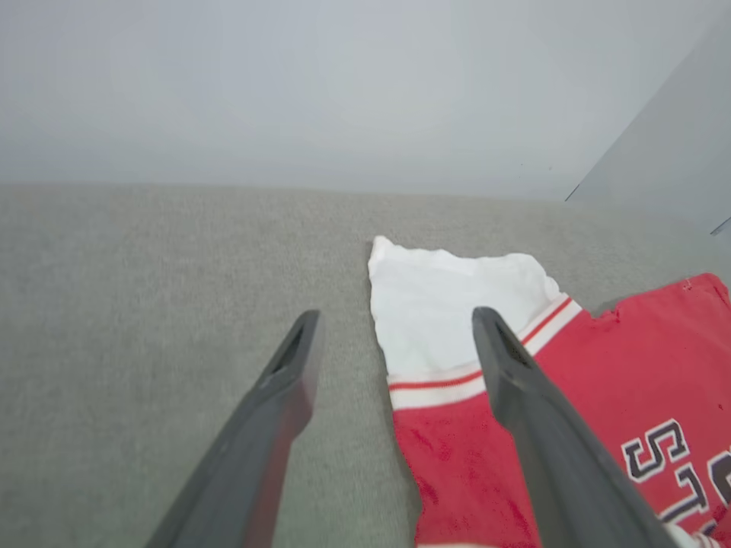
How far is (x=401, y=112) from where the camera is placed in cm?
44.1

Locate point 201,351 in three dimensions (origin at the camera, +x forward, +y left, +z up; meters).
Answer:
(0.233, 0.097, -0.046)

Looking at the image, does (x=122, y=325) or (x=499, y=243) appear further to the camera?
(x=499, y=243)

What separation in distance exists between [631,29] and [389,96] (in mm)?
328

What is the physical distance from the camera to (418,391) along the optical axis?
242 millimetres

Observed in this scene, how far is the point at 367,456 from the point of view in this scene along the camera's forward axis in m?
0.210

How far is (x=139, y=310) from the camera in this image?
244mm

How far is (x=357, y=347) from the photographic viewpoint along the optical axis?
257mm

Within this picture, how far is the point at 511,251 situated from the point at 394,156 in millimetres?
204

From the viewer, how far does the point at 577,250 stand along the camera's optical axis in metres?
0.411

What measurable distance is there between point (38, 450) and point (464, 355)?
24.2 centimetres

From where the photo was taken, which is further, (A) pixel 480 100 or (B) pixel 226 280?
(A) pixel 480 100

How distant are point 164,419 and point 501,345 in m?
0.188

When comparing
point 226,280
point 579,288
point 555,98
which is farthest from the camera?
point 555,98

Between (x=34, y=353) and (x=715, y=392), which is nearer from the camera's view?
(x=34, y=353)

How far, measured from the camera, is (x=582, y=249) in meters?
0.415

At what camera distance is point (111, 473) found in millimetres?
182

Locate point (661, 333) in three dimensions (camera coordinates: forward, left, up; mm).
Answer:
(337, -288, -59)

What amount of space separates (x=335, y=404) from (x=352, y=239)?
15.5 cm

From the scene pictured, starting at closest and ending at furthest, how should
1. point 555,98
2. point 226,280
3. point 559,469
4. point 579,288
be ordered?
point 559,469 < point 226,280 < point 579,288 < point 555,98

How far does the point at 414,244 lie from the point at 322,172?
7.41 inches

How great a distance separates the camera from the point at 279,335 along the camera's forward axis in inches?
9.89

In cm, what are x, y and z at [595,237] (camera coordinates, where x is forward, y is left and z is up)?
(41.7, -27.1, 4.3)
